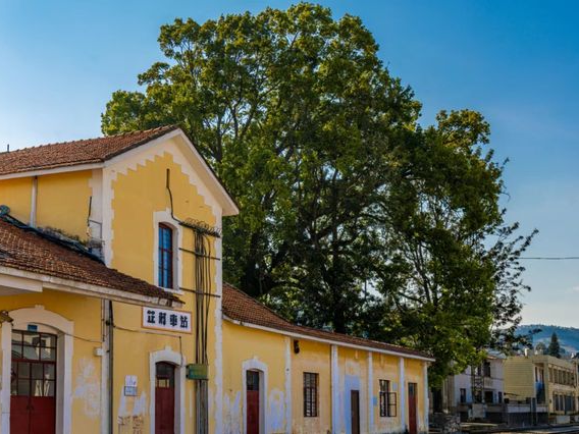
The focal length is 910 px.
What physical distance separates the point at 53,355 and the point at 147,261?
3.37 meters

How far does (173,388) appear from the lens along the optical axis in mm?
19040

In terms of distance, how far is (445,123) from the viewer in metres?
38.0

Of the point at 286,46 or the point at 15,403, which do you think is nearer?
the point at 15,403

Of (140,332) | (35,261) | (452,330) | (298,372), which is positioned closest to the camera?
(35,261)

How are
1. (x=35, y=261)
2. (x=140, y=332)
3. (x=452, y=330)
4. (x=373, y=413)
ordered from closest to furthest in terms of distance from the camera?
1. (x=35, y=261)
2. (x=140, y=332)
3. (x=373, y=413)
4. (x=452, y=330)

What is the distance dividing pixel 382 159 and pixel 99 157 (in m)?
17.7

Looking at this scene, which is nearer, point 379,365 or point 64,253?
point 64,253

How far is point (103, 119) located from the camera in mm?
35963

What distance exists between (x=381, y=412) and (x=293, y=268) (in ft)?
25.2

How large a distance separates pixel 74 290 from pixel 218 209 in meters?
7.58

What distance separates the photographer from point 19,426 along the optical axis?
14.6m

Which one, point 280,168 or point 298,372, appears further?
point 280,168

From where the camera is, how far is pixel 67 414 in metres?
15.4

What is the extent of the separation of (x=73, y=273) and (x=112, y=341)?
2889 millimetres

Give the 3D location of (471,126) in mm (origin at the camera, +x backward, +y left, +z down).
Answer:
(-37885, -7598, -3767)

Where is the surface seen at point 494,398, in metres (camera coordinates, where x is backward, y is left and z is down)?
(-74.18, -16.80, 14.88)

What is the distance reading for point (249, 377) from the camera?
73.6 ft

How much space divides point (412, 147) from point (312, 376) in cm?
1281

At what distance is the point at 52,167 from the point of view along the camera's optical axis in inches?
680

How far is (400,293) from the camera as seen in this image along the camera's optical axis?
3578 centimetres

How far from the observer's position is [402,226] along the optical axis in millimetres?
34500

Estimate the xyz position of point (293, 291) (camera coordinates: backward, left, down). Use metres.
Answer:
(-35.66, -0.14, 2.94)
